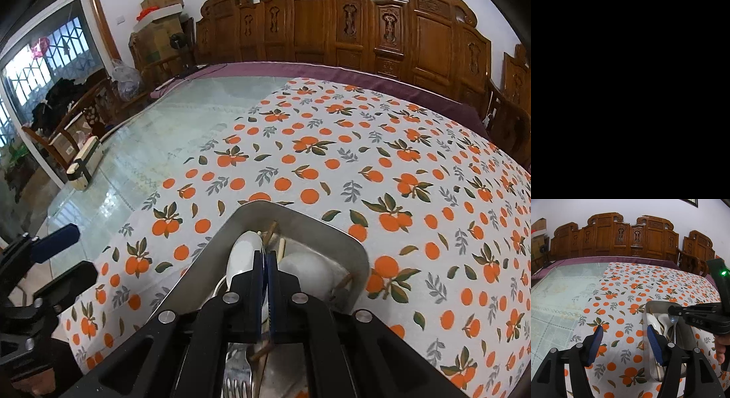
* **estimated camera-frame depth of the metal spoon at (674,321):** 20.5 cm
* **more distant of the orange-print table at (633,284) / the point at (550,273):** the point at (550,273)
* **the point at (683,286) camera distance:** 46.3 cm
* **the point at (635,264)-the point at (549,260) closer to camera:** the point at (635,264)
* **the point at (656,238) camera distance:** 106.9 cm
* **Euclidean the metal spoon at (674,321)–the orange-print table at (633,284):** 26.3 cm
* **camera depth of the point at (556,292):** 35.5 cm
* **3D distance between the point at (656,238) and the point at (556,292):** 129.3 cm
